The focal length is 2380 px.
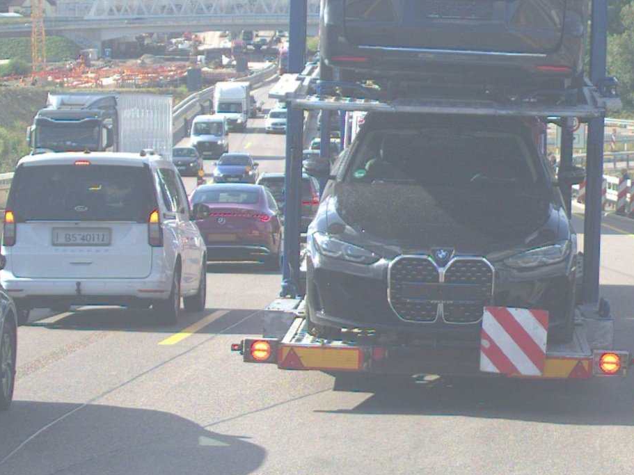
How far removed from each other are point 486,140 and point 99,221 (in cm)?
786

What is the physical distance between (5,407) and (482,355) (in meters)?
3.55

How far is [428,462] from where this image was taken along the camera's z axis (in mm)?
13292

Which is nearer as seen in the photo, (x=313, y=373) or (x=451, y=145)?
(x=313, y=373)

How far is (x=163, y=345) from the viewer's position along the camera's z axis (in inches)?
882

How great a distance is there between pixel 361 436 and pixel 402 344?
2348mm

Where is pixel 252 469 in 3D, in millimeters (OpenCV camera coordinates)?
(-351, 1265, 13092)

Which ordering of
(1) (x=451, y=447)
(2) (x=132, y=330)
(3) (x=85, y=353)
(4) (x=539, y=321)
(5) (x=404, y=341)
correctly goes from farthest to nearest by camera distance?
(2) (x=132, y=330)
(3) (x=85, y=353)
(5) (x=404, y=341)
(4) (x=539, y=321)
(1) (x=451, y=447)

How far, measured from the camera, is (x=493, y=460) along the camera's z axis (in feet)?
44.2

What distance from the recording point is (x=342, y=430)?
15036mm

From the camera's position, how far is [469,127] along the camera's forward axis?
53.5 feet

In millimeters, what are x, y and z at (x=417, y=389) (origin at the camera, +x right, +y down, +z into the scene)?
(760, 1138, 17917)

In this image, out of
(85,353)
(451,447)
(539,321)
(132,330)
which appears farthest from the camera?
(132,330)

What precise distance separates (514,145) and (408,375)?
2.72m

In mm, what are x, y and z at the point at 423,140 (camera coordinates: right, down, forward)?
(767, -699, 17212)

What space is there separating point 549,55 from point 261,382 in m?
3.97

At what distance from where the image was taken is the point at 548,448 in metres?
14.1

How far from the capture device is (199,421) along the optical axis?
15434 millimetres

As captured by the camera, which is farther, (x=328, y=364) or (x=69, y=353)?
(x=69, y=353)

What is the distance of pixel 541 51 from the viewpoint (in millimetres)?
15834

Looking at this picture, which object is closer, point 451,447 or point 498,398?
point 451,447

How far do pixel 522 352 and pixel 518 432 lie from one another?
2.03 ft

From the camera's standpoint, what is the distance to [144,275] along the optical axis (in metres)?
24.3
